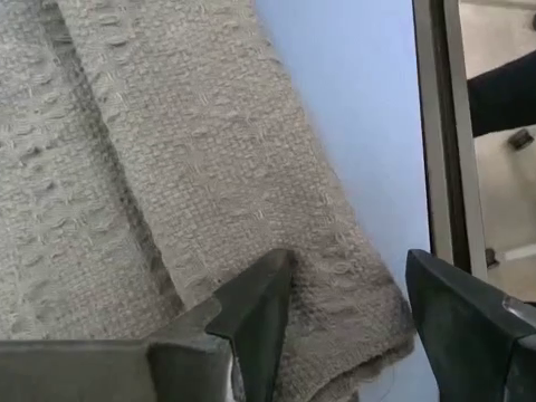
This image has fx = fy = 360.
### How much should the end effector move right or left, up or down, and forward or back to get to the cloth located at (142, 171), in inches?
2.4 in left, 1.1 in up, 0.2 in forward

